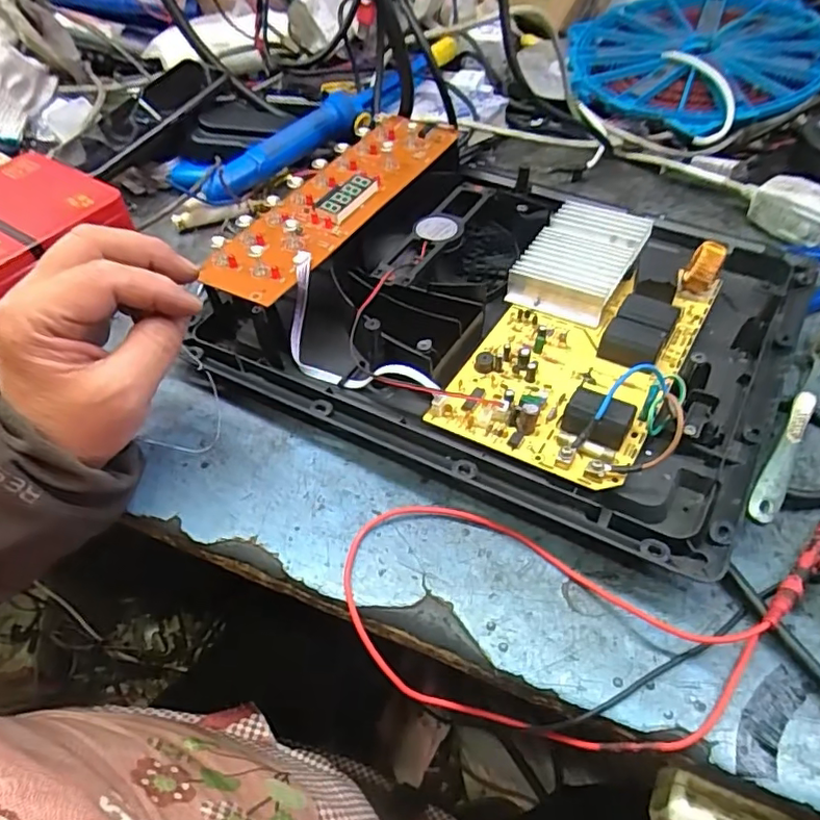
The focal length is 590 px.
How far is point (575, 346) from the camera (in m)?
0.371
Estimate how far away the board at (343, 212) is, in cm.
43.6
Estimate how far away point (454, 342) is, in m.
0.387
